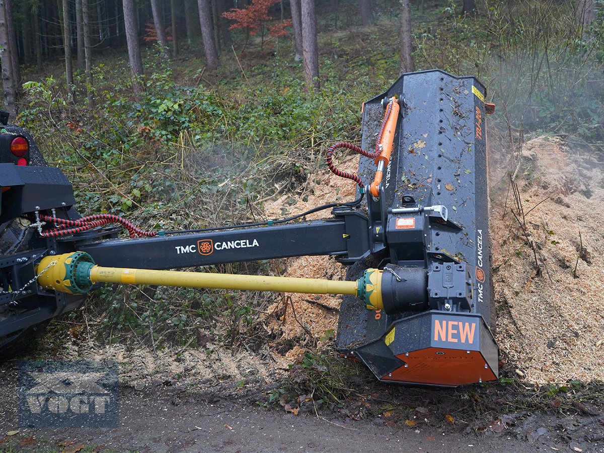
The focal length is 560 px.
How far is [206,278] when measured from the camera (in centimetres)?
363

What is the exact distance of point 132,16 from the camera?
17.8m

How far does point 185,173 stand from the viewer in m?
7.07

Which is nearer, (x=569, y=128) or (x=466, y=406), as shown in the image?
(x=466, y=406)

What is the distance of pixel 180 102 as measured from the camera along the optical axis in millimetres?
8508

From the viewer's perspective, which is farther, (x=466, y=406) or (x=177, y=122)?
(x=177, y=122)

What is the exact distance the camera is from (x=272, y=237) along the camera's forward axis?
395 cm

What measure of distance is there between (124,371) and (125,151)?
412 cm

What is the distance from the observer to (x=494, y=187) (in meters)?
5.59

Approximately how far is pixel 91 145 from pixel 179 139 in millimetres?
1405

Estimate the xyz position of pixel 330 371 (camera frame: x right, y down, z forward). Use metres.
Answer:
(0.22, 1.11, 4.33)

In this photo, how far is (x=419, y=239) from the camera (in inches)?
143

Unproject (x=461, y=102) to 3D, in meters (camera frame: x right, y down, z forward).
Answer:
(1.30, -1.01, 4.59)

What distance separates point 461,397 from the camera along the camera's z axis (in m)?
3.99

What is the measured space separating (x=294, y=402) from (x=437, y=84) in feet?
9.16

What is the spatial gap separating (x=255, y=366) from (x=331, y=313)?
2.68 feet

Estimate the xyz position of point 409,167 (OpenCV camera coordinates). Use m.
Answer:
(0.83, -0.45, 4.33)

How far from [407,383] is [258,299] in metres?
2.01

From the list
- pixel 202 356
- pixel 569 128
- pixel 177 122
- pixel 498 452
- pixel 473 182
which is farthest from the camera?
pixel 177 122

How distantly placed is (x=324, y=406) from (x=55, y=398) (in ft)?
7.15

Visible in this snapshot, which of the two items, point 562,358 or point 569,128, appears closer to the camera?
point 562,358

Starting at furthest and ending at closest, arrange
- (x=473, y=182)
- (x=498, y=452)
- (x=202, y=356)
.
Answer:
(x=202, y=356) → (x=473, y=182) → (x=498, y=452)

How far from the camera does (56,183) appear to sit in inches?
168
